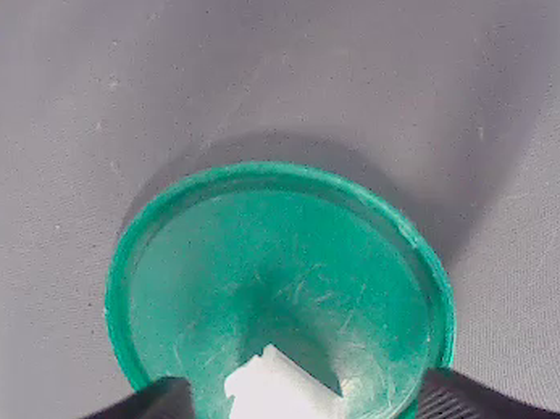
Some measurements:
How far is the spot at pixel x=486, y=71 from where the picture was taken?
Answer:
3.8 in.
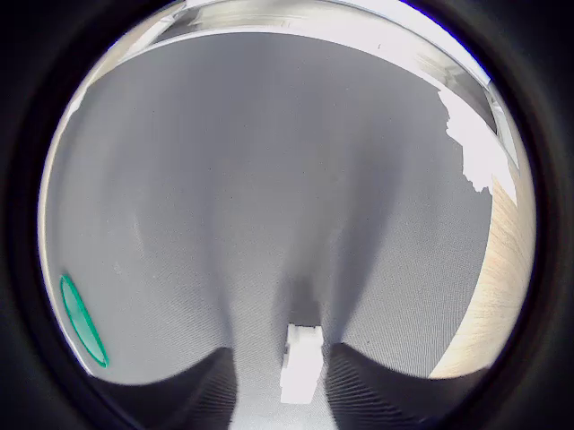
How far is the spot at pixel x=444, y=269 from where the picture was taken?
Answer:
3.1 in.
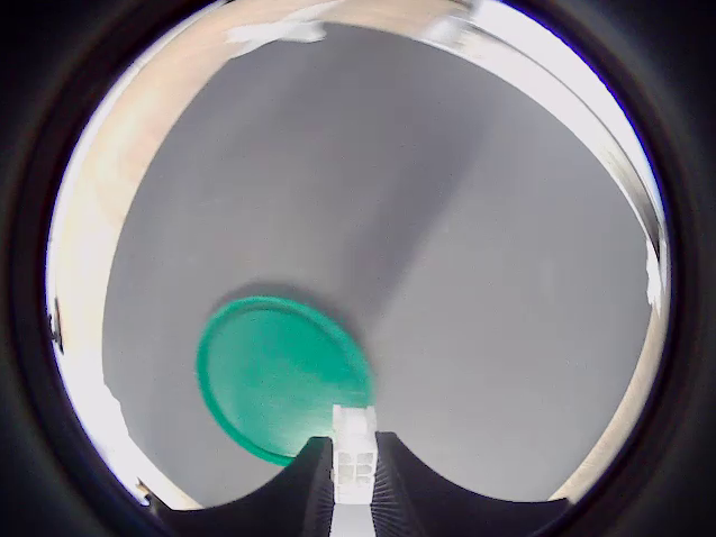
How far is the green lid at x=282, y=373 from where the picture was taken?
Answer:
5.1 in.
